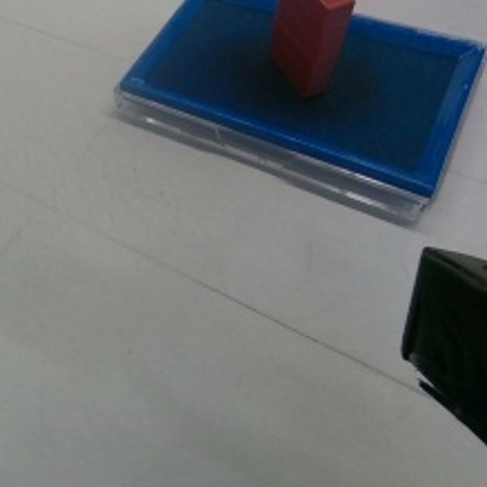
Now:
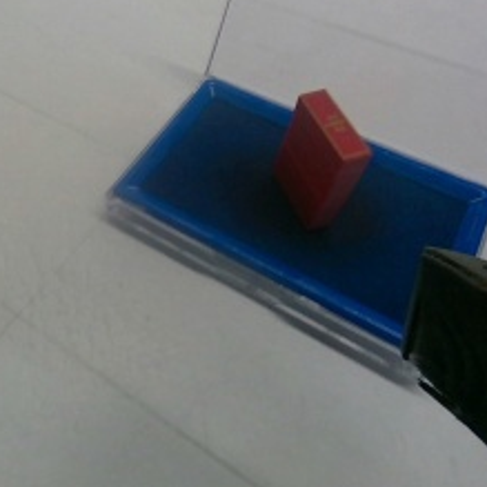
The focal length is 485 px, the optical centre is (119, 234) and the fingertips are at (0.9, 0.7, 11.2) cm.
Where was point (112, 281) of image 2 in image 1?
[126, 166]
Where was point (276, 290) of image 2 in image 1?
[282, 156]
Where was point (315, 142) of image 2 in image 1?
[301, 2]
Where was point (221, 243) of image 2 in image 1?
[225, 118]
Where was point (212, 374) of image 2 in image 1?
[226, 234]
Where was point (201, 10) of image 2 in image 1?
out of view
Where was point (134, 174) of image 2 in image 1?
[138, 68]
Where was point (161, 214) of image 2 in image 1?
[166, 99]
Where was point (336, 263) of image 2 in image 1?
[334, 123]
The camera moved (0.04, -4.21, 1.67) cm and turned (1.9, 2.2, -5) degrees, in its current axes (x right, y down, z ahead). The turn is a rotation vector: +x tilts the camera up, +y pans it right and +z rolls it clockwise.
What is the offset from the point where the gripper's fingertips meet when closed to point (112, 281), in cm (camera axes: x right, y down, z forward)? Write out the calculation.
Same point in image 1: (126, 166)
Lens distortion: small
Corrected for the turn = (126, 166) rotated by (-1.9, -2.2, 5) degrees = (113, 182)
Parallax in y = 182 - 281 = -99 px
Pixels from centre = 182 - 234 = -52 px
Depth = (focal length * move down - pixels from centre * move ahead) / parallax = (485 * (-4.21) - (-52) * 1.67) / (-99) = (-2041.85 - (-86.84)) / (-99) = -1955.01 / (-99) = 19.7 cm
Right of the camera = (x - centre x) * depth / focal length = (112 - 119) * 19.7 / 485 = -0.3 cm
Down from the camera = (y - centre y) * depth / focal length = (281 - 234) * 19.7 / 485 = 1.9 cm
From the fingertips = (right, down, depth) - fingertips = (-0.3, 1.9, 19.7) - (0.9, 0.7, 11.2) = (-1.2, 1.2, 8.5) cm
Between the fingers? no
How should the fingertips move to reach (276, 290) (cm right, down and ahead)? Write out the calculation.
Same point in image 1: (282, 156)
Lens distortion: small
Corrected for the turn = (282, 156) rotated by (-1.9, -2.2, 5) degrees = (266, 187)
Parallax in y = 187 - 290 = -103 px
Pixels from centre = 187 - 234 = -47 px
Depth = (focal length * move down - pixels from centre * move ahead) / parallax = (485 * (-4.21) - (-47) * 1.67) / (-103) = (-2041.85 - (-78.49)) / (-103) = -1963.36 / (-103) = 19.1 cm
Right of the camera = (x - centre x) * depth / focal length = (276 - 119) * 19.1 / 485 = 6.2 cm
Down from the camera = (y - centre y) * depth / focal length = (290 - 234) * 19.1 / 485 = 2.2 cm
From the fingertips = (right, down, depth) - fingertips = (6.2, 2.2, 19.1) - (0.9, 0.7, 11.2) = (5.3, 1.5, 7.9) cm
Between the fingers? no
